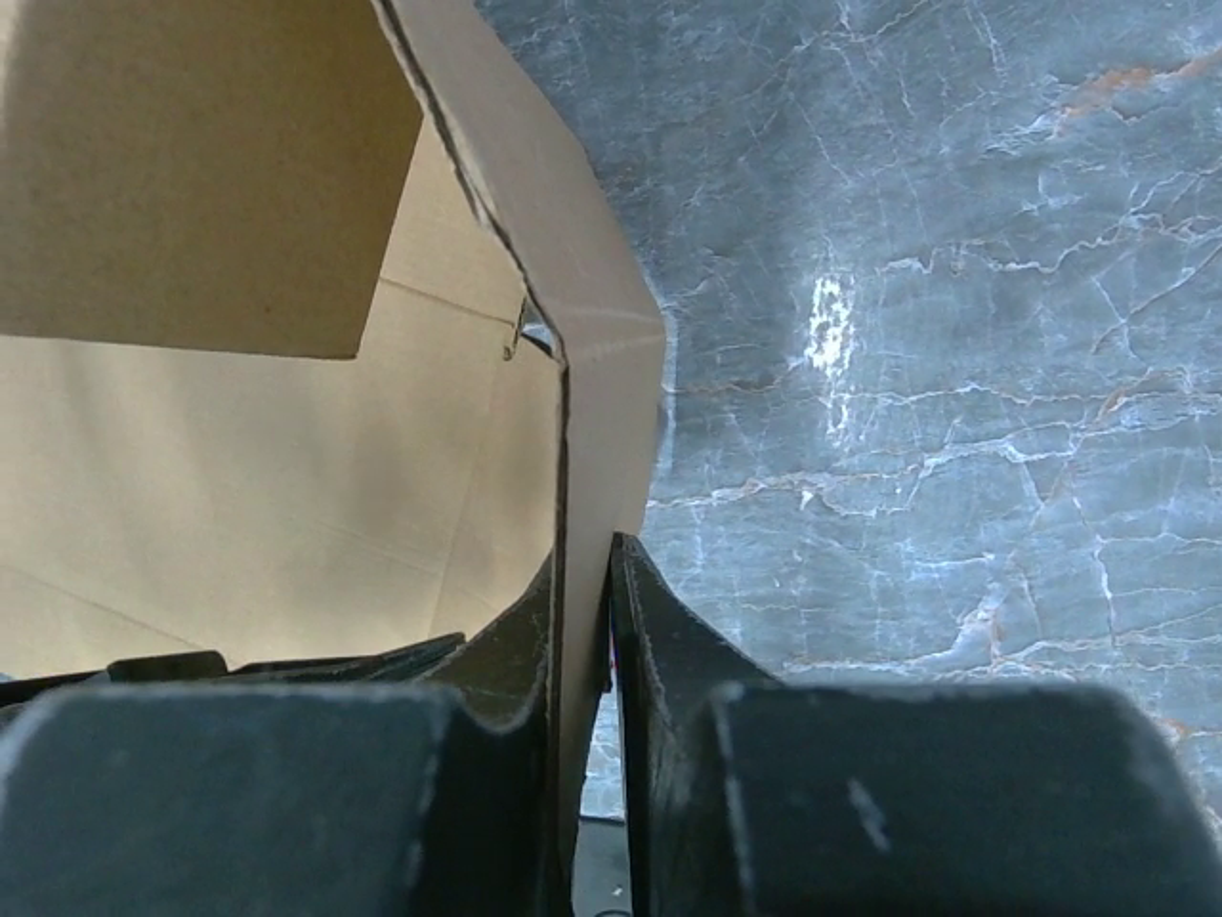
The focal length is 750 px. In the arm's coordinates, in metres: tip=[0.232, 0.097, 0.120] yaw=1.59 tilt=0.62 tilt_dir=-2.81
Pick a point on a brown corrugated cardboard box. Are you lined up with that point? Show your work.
Brown corrugated cardboard box: pixel (256, 501)
Spot straight below the gripper: (667, 419)
Error right in the image ≈ -0.154 m
Error up in the image ≈ -0.035 m
Image right, in the arm's axes = (cos(yaw), sin(yaw)) = (cos(1.59), sin(1.59)) = (-0.019, 1.000)
Image up, in the arm's axes = (-sin(yaw), cos(yaw)) = (-1.000, -0.019)
Move = error right × image right + error up × image up = -0.154 × (-0.019, 1.000) + (-0.035) × (-1.000, -0.019) = (0.038, -0.153) m
Target = tip + move = (0.232, 0.097) + (0.038, -0.153) = (0.270, -0.056) m
Length of the move = √(0.038² + (-0.153)²) = 0.158 m
Lined up (within 0.02 m)? 0.158 ≥ 0.02, so no
